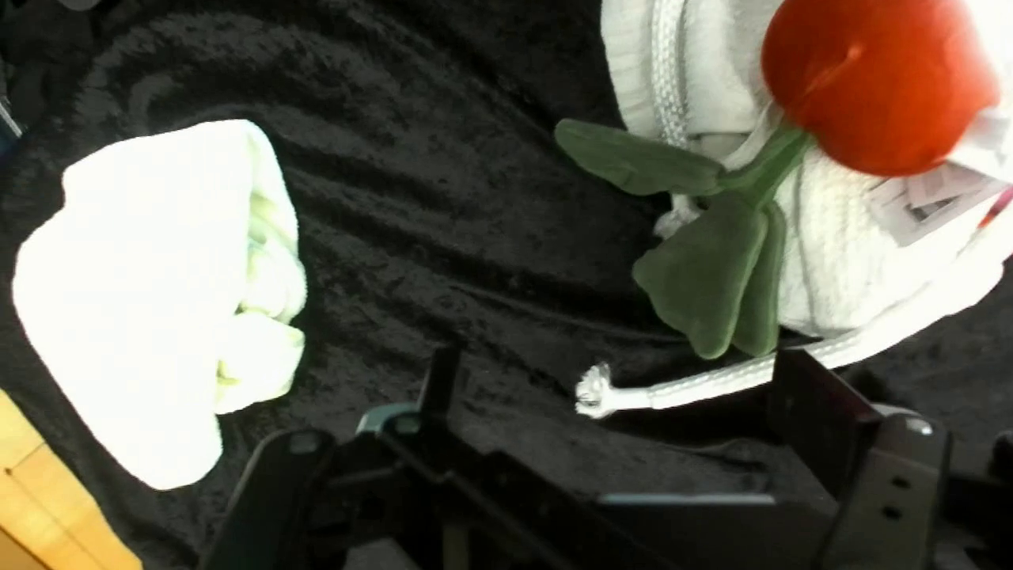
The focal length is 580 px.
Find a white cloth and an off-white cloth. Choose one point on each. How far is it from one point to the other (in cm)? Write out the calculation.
White cloth: at (160, 283), depth ≈ 30.0 cm
Off-white cloth: at (866, 290), depth ≈ 26.1 cm
Difference across the image ≈ 34.1 cm
Depth difference = 30.0 - 26.1 = 3.9 cm
Straight-line distance = √(difference across the image² + depth difference²) = √(34.1² + 3.9²) = 34.3 cm
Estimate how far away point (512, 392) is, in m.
0.351
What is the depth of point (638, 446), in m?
0.351
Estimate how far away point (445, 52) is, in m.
0.310
